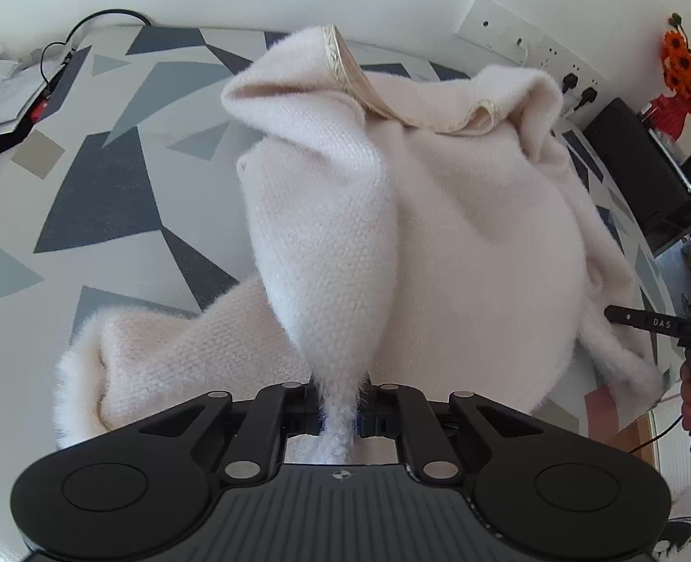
The range from the camera to the patterned tabletop at pixel (101,196) is 8.1 inches.
As the crow flies, the patterned tabletop at pixel (101,196) to pixel (366,421) is 9.8 inches.
The camera is separated from pixel (209,121) by 10.5 inches.
Pixel (300,23) and pixel (477,71) sit about 13.3 inches from each other.
